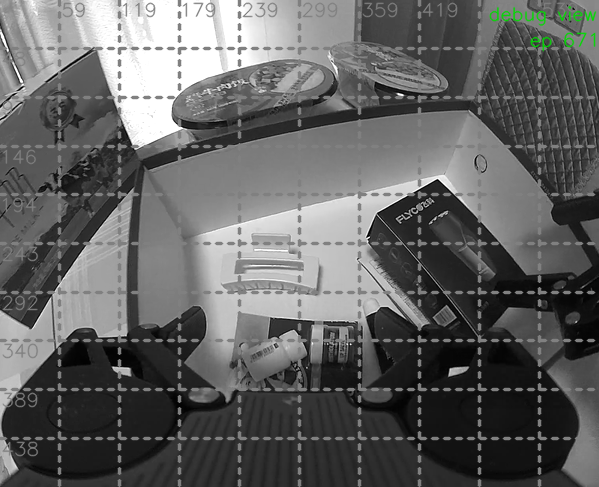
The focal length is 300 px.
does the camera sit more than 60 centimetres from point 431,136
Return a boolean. False
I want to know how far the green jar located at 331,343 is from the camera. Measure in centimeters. 21.4
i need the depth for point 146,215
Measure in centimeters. 20.6
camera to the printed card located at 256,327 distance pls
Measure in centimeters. 24.5
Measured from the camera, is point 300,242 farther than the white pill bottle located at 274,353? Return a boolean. True
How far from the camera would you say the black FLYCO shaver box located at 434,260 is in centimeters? 20.1
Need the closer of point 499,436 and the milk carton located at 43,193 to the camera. point 499,436
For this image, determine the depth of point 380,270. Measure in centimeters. 27.7
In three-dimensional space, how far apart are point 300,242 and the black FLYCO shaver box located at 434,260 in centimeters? 14.0
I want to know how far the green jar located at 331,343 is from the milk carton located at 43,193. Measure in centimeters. 31.9
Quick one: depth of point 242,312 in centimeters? 26.0
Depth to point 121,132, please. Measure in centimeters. 29.8
